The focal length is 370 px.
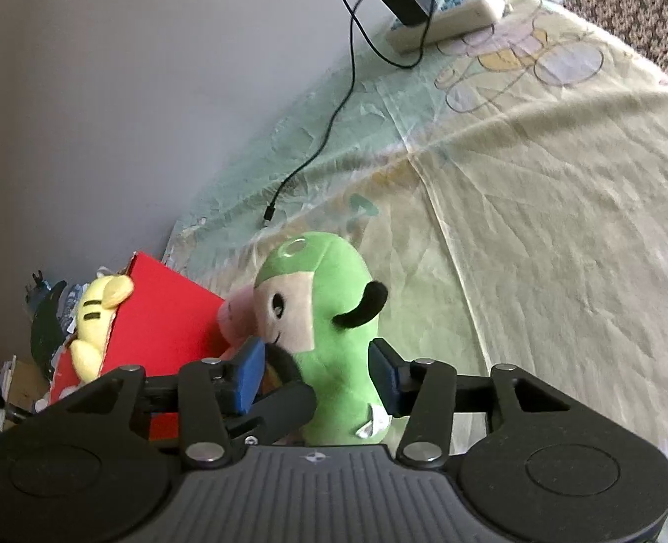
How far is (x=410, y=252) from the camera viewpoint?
26.7 cm

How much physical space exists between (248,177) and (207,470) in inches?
22.33

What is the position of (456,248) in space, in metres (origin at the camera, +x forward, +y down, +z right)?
(0.240, -0.015, 0.083)

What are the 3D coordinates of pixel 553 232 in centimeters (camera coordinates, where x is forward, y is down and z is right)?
(19.2, -2.2, 13.1)

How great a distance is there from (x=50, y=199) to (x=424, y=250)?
900 mm

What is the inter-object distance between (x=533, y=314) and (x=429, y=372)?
0.121 m

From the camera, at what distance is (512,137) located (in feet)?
0.788

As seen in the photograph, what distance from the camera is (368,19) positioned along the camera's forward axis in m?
0.481

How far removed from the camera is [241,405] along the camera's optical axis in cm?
9.9

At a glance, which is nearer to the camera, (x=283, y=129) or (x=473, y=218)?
(x=473, y=218)

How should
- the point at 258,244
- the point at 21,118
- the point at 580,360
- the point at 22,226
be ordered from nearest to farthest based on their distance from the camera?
1. the point at 580,360
2. the point at 258,244
3. the point at 21,118
4. the point at 22,226

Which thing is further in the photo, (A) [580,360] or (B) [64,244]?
(B) [64,244]

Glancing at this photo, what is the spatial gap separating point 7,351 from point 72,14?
1883 millimetres

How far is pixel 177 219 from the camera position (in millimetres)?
775

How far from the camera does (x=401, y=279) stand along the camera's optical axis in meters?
0.262

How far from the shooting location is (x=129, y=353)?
0.261m

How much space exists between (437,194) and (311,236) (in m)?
0.114

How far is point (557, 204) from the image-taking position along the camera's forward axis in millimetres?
196

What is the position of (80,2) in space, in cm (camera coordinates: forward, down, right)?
(38.1, -44.8, -42.1)

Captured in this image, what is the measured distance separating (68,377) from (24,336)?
52.90 inches

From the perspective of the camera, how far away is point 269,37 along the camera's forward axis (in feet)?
1.639

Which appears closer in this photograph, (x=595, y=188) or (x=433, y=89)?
(x=595, y=188)

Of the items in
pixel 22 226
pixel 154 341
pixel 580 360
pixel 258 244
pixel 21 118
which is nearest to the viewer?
pixel 580 360
